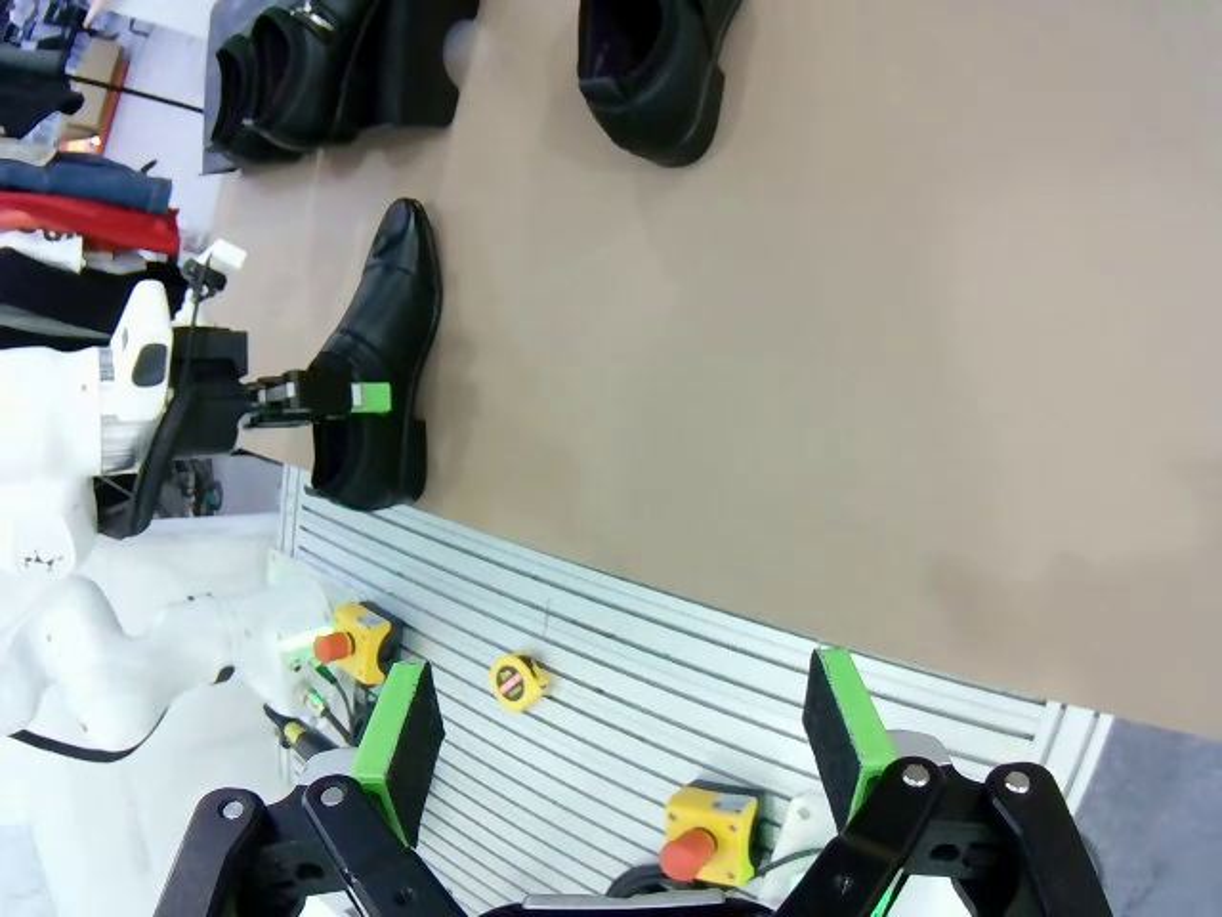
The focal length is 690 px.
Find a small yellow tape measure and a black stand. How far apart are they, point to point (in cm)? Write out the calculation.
Small yellow tape measure: at (512, 673), depth ≈ 70.3 cm
Black stand: at (424, 73), depth ≈ 52.5 cm
Gap across the image ≈ 56.7 cm
Depth gap = 70.3 − 52.5 = 17.8 cm
Total distance = √(gap across the image² + depth gap²) = √(56.7² + 17.8²) = 59.4 cm
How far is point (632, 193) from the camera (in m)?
0.469
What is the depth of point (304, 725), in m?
0.941
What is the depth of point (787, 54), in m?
0.399
